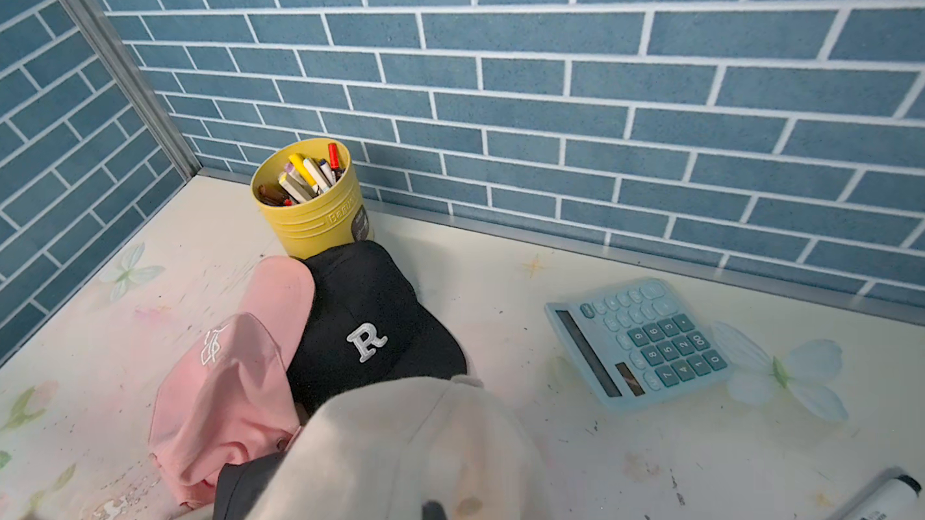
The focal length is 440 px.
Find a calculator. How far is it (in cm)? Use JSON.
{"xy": [644, 355], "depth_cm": 43.2}
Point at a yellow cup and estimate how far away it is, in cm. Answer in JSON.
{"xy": [316, 225], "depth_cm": 48.0}
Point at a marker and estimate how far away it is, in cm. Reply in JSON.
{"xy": [896, 495], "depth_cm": 34.0}
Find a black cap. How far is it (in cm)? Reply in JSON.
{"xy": [371, 339], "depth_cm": 44.5}
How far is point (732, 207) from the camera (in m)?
0.458
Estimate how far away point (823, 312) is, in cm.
44.7
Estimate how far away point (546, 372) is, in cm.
46.2
